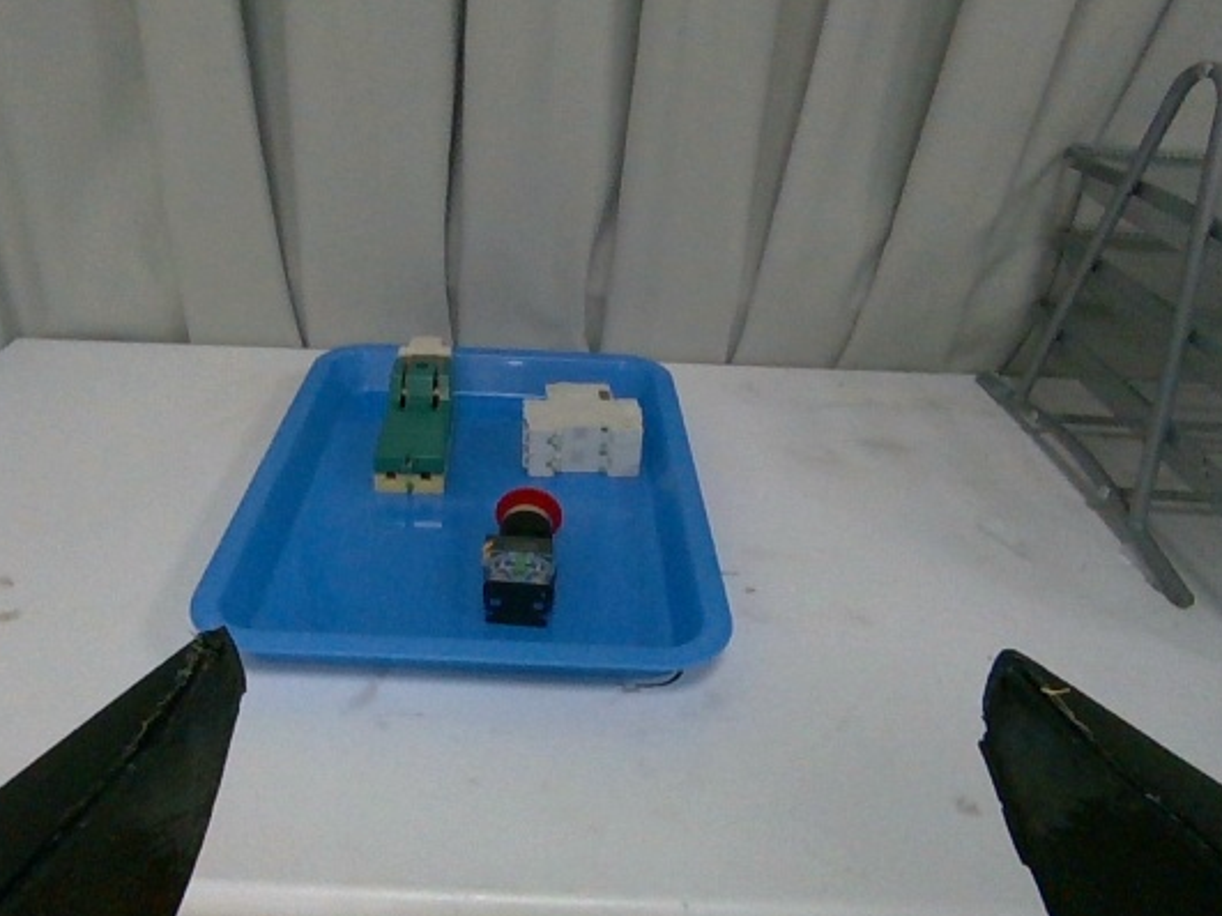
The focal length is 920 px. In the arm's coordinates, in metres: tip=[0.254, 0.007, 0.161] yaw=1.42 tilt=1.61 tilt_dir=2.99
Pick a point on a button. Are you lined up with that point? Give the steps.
Button: pixel (521, 555)
Where the gripper would land if lowered straight down: below the picture
Offset right in the picture ≈ 0.002 m
Offset up in the picture ≈ 0.314 m
Picture right, in the arm's axes = (cos(yaw), sin(yaw)) = (cos(1.42), sin(1.42)) = (0.150, 0.989)
Picture up, in the arm's axes = (-sin(yaw), cos(yaw)) = (-0.989, 0.150)
Move = offset right * picture right + offset up * picture up = 0.002 * (0.150, 0.989) + 0.314 * (-0.989, 0.150) = (-0.310, 0.049) m
Goal = tip + move = (0.254, 0.007) + (-0.310, 0.049) = (-0.056, 0.056) m
Length of the move = sqrt((-0.310)^2 + 0.049^2) = 0.314 m
Lined up (within 0.02 m)? 0.314 >= 0.02, so no
